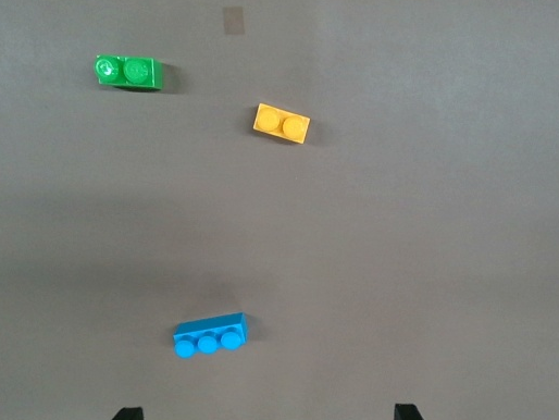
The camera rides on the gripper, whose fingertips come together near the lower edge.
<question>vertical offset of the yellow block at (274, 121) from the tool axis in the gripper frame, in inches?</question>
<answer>up: 7.4 in</answer>
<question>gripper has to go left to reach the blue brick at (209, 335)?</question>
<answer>yes</answer>
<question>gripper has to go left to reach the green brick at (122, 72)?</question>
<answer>yes</answer>
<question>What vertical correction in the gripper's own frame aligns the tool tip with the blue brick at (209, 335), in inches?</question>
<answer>down: 3.4 in</answer>
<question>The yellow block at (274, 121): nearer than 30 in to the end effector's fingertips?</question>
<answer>yes</answer>
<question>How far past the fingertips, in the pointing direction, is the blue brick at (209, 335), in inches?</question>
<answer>16.2 in</answer>
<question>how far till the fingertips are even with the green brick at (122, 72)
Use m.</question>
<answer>0.323 m</answer>
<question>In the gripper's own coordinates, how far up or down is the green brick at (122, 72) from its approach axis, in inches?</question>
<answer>up: 9.3 in</answer>
